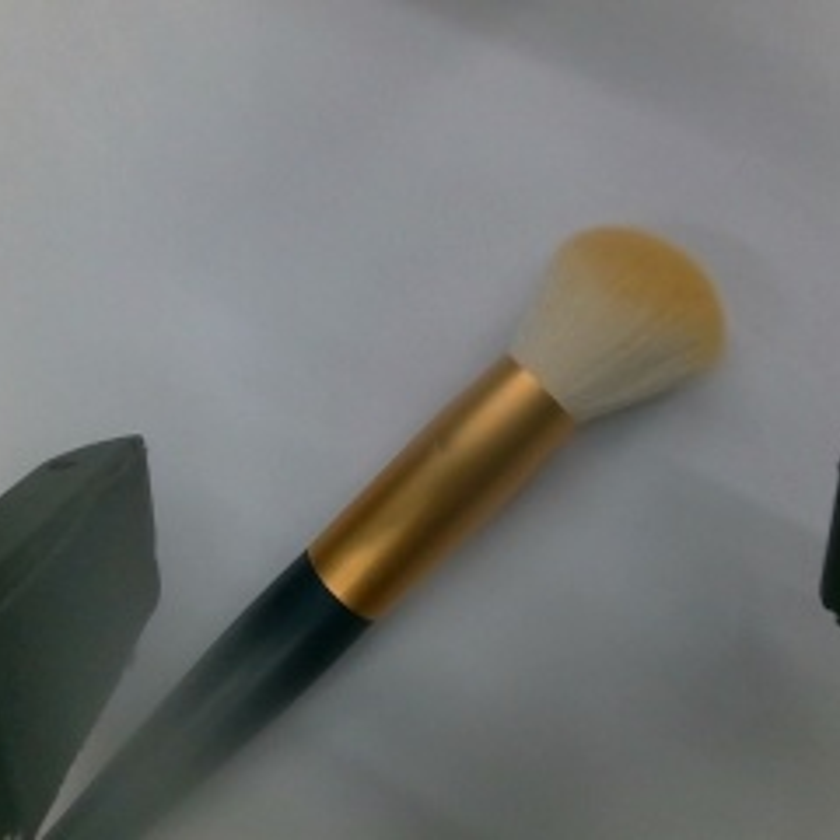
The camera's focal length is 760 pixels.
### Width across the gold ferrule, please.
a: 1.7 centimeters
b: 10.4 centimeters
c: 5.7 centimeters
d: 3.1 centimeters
a

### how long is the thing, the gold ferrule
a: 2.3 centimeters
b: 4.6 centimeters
b

